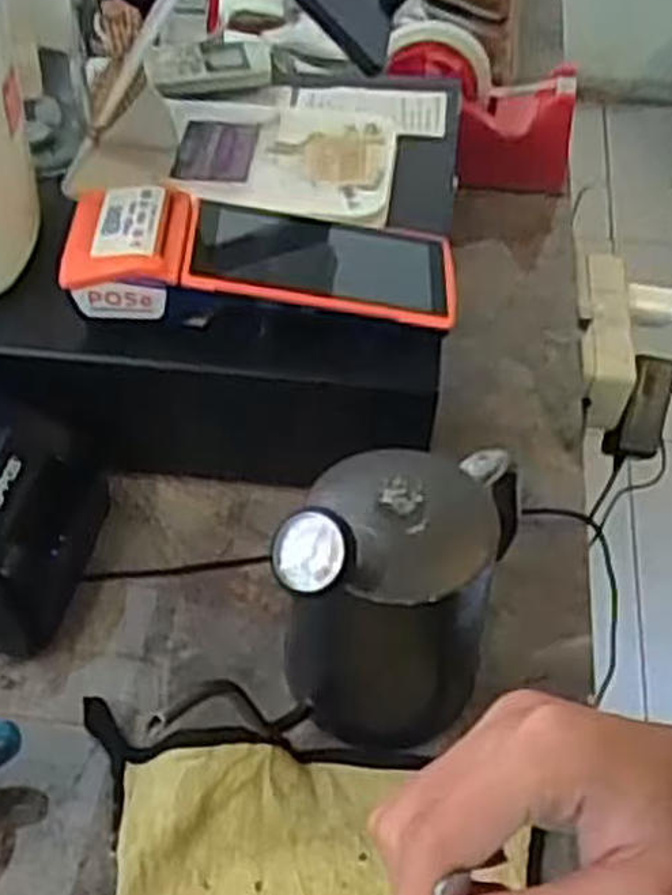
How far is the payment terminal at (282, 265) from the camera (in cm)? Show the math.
Edges: (60, 255), (454, 265)
True size ≈ 22.6 cm
Apparent size = sqrt((454 - 60)^2 + (265 - 255)^2) = 394 px
Focal length ≈ 1030 px
Depth = focal length * true size / apparent size = 1030 * 22.6 / 394 = 59.1 cm
